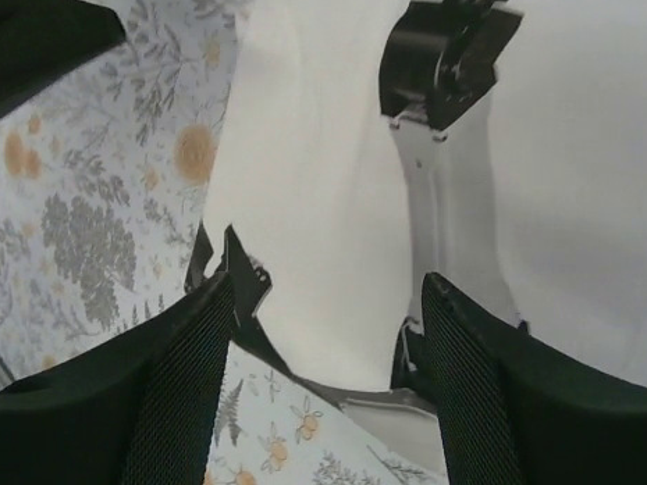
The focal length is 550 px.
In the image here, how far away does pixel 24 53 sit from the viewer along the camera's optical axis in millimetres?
190

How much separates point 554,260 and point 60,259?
43.4 cm

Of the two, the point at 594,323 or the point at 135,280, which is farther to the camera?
the point at 135,280

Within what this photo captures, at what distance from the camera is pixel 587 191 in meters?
0.21

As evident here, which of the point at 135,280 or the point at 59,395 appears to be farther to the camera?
the point at 135,280

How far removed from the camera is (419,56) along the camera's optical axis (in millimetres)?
232

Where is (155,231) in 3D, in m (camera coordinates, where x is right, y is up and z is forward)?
(-0.123, 0.008, 0.403)

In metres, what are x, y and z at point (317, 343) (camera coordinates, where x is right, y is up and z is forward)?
(-0.003, -0.052, 0.284)

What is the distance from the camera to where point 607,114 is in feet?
0.65

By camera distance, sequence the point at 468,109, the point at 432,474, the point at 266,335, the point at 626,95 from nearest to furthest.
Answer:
the point at 626,95
the point at 468,109
the point at 432,474
the point at 266,335

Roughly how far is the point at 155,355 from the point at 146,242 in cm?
33.9

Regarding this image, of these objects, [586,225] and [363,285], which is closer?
[586,225]

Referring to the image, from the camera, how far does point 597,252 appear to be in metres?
0.21

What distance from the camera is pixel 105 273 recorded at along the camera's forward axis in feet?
1.49

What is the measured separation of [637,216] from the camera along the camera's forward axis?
20.5cm

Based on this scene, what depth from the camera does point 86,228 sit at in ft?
1.52

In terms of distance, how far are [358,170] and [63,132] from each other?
0.33 m

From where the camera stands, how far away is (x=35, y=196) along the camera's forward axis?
1.695ft

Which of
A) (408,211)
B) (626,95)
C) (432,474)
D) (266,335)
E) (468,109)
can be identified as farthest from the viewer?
(266,335)

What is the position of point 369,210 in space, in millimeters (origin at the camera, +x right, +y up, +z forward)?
(22, 15, 256)

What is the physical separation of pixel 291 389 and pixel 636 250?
0.679ft

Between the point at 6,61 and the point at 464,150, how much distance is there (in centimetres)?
17.4

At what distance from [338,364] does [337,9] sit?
0.18 metres
